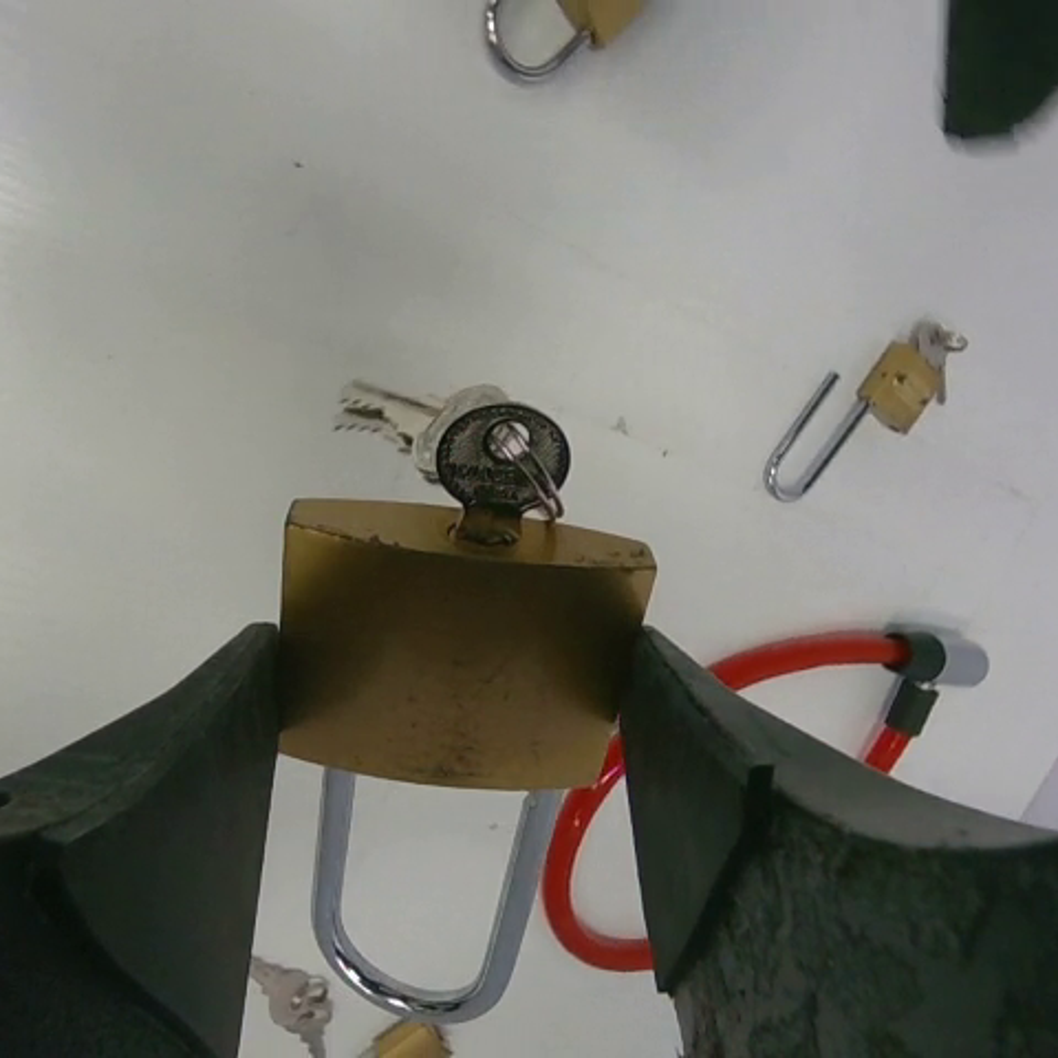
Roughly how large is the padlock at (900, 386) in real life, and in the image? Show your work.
Physical span ≈ 3.1 cm
Edge pixels: (877, 417), (924, 355)
Span in pixels = sqrt((924 - 877)^2 + (417 - 355)^2) = 78 px
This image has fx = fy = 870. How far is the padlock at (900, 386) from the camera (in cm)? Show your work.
Depth = focal length * physical span / span in pixels = 870 * 3.1 / 78 = 34.6 cm
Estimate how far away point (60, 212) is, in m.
0.217
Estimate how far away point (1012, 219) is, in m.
0.353
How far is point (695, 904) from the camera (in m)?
0.096
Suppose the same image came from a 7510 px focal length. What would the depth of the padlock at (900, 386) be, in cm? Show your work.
Depth = focal length * physical span / span in pixels = 7510 * 3.1 / 78 = 298.5 cm
